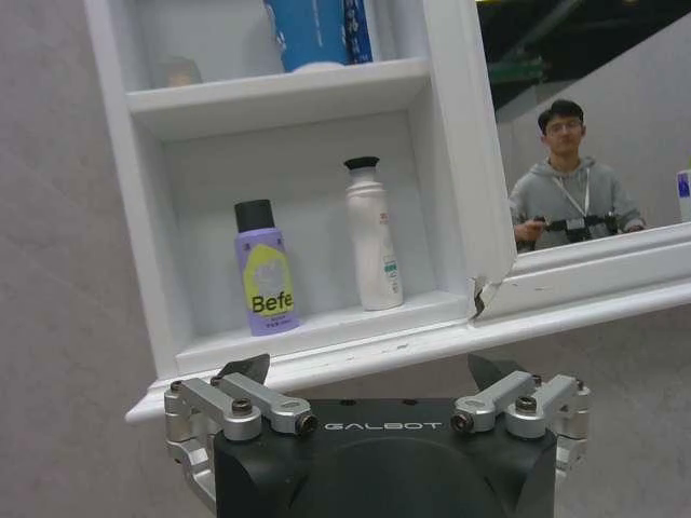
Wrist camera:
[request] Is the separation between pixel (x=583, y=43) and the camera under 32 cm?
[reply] No
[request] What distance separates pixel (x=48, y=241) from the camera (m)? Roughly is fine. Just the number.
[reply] 0.43
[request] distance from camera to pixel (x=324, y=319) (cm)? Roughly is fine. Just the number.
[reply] 40
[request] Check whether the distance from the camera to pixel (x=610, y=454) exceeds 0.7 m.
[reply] No
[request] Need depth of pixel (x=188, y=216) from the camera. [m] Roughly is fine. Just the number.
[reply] 0.44
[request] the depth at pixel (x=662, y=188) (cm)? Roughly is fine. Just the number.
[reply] 42
